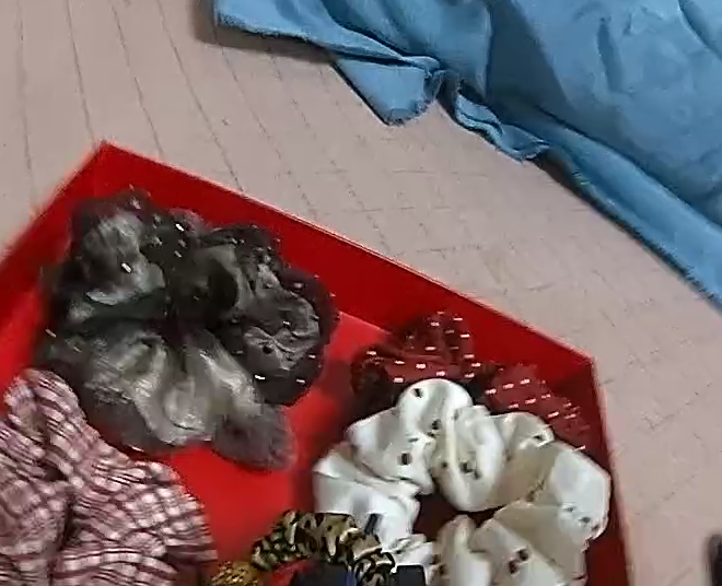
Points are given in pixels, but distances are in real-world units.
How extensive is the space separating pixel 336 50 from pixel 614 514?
375 mm

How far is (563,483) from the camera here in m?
0.18

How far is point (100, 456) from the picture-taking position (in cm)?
16.6

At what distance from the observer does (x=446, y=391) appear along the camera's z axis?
0.725 ft

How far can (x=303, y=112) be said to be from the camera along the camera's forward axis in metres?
0.42

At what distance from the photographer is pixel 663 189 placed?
0.54m

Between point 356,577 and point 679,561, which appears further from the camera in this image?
point 679,561

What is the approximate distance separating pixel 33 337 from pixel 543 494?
0.17 m

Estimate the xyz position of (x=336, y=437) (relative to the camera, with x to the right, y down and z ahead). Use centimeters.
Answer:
(-0.9, 5.2, 23.9)

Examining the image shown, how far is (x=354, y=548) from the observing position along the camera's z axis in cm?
12.6

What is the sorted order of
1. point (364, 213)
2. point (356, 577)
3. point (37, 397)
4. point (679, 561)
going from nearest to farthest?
point (356, 577) → point (37, 397) → point (679, 561) → point (364, 213)

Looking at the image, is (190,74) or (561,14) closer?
(190,74)

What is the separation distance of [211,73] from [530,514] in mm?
344

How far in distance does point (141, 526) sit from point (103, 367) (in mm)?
48

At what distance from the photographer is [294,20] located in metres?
0.49

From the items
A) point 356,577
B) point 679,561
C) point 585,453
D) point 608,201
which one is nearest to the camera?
point 356,577

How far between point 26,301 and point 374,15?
1.275ft

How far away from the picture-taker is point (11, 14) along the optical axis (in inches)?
15.12

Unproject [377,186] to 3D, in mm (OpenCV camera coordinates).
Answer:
(10, -63, 394)

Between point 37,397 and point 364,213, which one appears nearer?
point 37,397

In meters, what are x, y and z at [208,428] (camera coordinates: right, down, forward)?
(-0.046, 0.040, 0.196)

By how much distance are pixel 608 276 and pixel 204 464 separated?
33.7cm

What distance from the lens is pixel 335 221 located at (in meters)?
0.35
